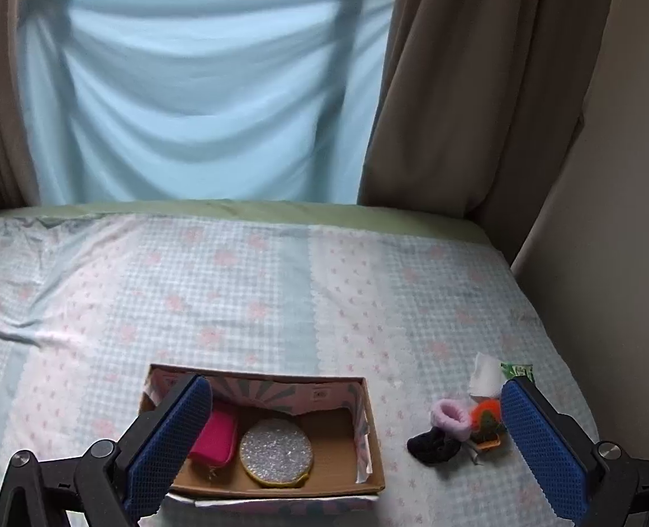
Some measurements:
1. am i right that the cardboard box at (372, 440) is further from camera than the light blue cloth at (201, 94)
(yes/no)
no
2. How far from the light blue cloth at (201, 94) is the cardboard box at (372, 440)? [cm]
approx 98.4cm
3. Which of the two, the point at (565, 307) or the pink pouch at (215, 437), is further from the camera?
The point at (565, 307), I'd say.
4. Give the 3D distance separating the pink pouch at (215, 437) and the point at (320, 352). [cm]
It's about 24.6cm.
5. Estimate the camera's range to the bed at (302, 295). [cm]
Looks like 68.9cm.
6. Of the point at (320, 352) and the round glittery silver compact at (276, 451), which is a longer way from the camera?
It's the point at (320, 352).
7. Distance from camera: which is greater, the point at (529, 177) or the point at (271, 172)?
The point at (271, 172), it's more distant.
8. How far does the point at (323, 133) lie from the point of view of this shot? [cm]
I'd estimate 103.1cm.
